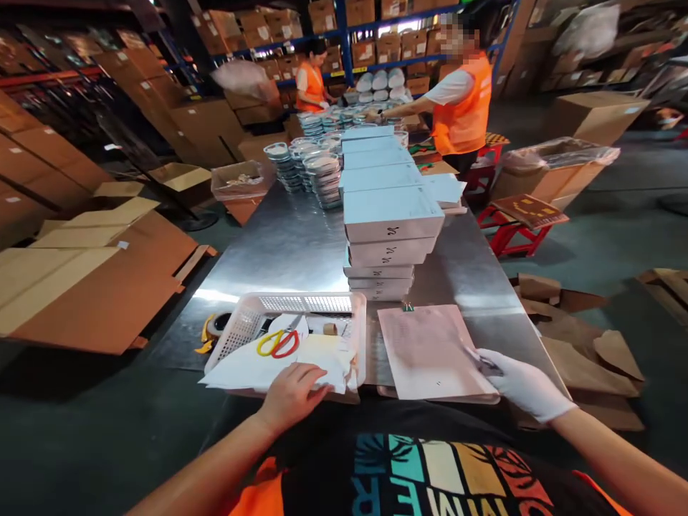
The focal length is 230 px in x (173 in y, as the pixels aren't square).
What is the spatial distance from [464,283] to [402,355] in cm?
37.9

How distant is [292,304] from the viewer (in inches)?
29.93

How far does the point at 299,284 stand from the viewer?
0.903 m

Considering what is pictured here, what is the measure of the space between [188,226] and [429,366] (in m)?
3.347

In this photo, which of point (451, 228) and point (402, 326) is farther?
point (451, 228)

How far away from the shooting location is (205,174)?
2527mm

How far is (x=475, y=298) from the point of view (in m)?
0.731

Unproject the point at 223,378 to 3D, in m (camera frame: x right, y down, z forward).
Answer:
(-0.288, 0.381, 0.534)

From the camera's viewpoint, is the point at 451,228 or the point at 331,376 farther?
the point at 451,228

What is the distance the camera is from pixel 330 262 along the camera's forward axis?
1000mm

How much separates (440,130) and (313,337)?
169.0 cm

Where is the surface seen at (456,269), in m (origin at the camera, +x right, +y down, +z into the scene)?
(0.408, 0.055, 0.828)

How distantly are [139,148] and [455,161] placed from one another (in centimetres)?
241.0

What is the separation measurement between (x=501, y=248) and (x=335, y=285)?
1215 millimetres

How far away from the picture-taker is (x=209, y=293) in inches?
37.69

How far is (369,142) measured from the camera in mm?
708

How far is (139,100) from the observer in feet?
10.835

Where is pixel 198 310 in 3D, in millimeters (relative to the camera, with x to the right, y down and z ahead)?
(-571, 272, 879)

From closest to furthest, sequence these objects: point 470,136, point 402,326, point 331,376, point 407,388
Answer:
point 331,376, point 407,388, point 402,326, point 470,136

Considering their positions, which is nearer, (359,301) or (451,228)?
(359,301)

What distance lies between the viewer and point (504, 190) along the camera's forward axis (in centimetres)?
172.8

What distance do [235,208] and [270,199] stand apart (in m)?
1.103

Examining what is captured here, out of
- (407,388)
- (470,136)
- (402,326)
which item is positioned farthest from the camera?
(470,136)
